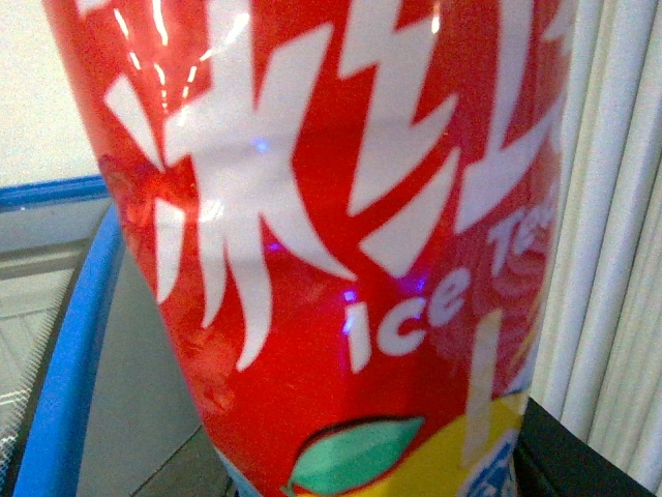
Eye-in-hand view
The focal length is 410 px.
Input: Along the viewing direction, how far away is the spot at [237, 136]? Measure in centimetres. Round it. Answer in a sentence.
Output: The distance from the camera to the spot at [237, 136] is 5 cm.
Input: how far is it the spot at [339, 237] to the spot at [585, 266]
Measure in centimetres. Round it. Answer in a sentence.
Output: distance from the spot at [339, 237] to the spot at [585, 266] is roughly 43 cm
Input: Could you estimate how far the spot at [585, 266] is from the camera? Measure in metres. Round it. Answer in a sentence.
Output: The z-distance from the camera to the spot at [585, 266] is 0.40 m.
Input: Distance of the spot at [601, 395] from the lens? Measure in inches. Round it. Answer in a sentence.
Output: The camera is separated from the spot at [601, 395] by 17 in.
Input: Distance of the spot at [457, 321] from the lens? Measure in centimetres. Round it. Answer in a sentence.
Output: Relative to the camera, the spot at [457, 321] sits at a depth of 6 cm.
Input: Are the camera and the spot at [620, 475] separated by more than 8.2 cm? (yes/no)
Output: No.
